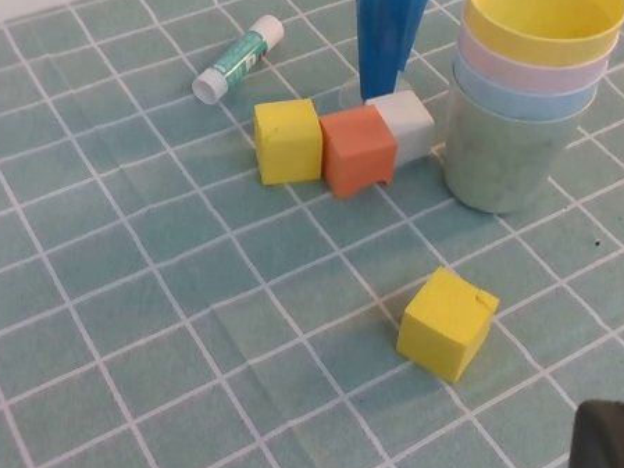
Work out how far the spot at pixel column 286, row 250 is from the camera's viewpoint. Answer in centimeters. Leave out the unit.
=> 47.4
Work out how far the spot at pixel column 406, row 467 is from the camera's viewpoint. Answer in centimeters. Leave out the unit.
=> 39.3
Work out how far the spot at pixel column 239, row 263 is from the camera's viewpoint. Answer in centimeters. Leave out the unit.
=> 46.7
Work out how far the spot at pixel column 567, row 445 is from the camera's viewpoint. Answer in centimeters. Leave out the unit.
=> 40.4
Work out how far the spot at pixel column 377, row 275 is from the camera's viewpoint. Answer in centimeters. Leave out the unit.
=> 46.5
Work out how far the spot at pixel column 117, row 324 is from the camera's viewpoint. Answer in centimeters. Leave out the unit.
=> 43.8
